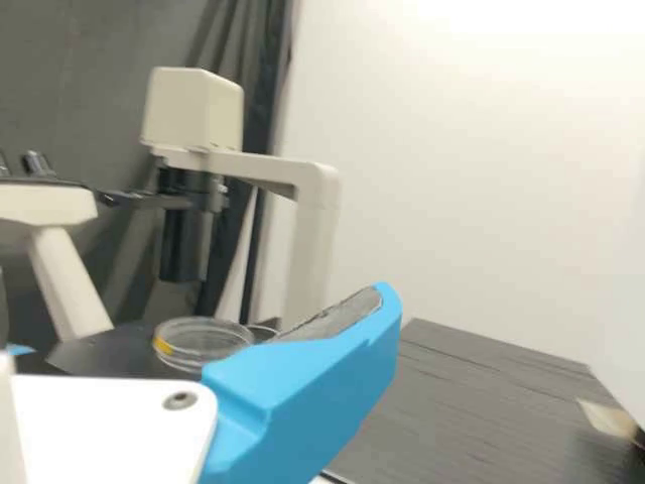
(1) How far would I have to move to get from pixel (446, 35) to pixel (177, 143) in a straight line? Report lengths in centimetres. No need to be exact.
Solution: 74
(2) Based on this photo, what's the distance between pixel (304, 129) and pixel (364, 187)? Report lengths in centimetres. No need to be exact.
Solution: 20
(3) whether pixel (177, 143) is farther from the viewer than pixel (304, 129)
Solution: No.
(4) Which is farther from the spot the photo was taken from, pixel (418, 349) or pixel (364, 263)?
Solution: pixel (364, 263)
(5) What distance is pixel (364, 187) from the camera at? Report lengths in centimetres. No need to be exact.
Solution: 101
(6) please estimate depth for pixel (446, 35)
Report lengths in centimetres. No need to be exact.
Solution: 93
